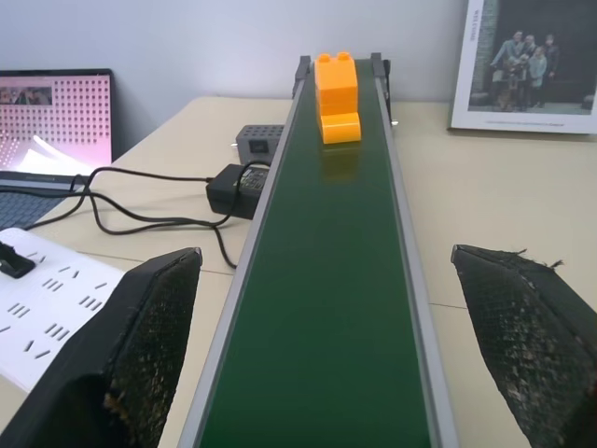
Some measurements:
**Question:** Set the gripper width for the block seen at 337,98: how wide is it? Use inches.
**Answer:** About 1.3 inches

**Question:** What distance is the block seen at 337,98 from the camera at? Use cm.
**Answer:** About 30.5 centimeters

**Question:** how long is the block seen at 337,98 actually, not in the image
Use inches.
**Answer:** About 2.8 inches

